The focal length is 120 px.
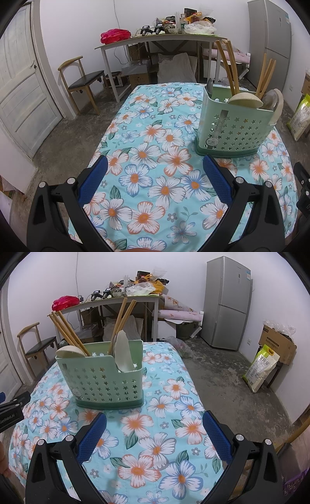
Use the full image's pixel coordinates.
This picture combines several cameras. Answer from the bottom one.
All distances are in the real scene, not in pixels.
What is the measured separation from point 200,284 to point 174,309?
2.576 feet

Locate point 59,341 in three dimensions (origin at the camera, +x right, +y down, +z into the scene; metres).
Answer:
(-1.087, -0.447, 1.002)

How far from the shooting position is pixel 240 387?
105.9 cm

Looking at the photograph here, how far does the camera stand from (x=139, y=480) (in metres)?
0.148

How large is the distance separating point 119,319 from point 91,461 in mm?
276

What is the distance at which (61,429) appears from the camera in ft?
0.644

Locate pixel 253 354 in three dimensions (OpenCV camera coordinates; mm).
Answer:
(1672, -434, 1433)

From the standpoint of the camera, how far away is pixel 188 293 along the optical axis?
167.9 centimetres

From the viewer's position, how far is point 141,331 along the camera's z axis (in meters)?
1.510

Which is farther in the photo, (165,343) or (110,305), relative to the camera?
(110,305)

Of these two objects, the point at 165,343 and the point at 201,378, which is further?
the point at 201,378

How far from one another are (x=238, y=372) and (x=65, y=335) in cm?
170.0

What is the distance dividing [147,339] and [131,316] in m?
0.447

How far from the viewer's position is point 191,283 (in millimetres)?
1532

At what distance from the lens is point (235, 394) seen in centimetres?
99.5

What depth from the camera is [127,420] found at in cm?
24.4

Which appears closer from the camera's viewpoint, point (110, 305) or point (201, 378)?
point (201, 378)
